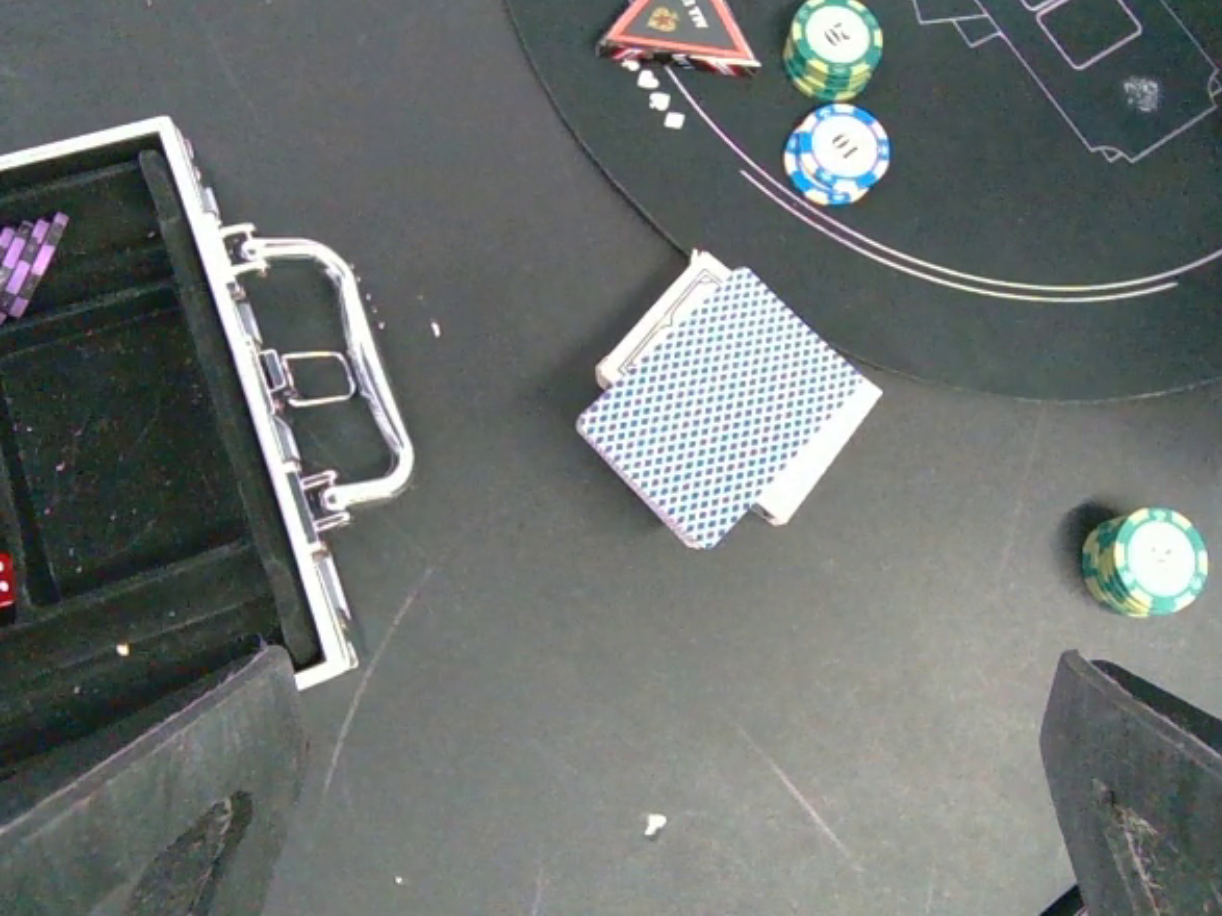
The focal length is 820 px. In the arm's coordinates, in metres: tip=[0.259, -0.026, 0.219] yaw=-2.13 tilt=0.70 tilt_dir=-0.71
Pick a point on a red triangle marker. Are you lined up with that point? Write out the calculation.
Red triangle marker: pixel (677, 21)
Spot straight below the gripper: (604, 650)
Offset right in the picture ~ 0.024 m
Offset up in the picture ~ 0.258 m
Picture right, in the arm's axes = (cos(yaw), sin(yaw)) = (cos(-2.13), sin(-2.13)) = (-0.531, -0.848)
Picture up, in the arm's axes = (-sin(yaw), cos(yaw)) = (0.848, -0.531)
Move = offset right * picture right + offset up * picture up = 0.024 * (-0.531, -0.848) + 0.258 * (0.848, -0.531) = (0.206, -0.157) m
Goal = tip + move = (0.259, -0.026) + (0.206, -0.157) = (0.465, -0.183) m
Distance to move = sqrt(0.206**2 + (-0.157)**2) = 0.259 m
Lined up (within 0.02 m)? 0.259 >= 0.02, so no
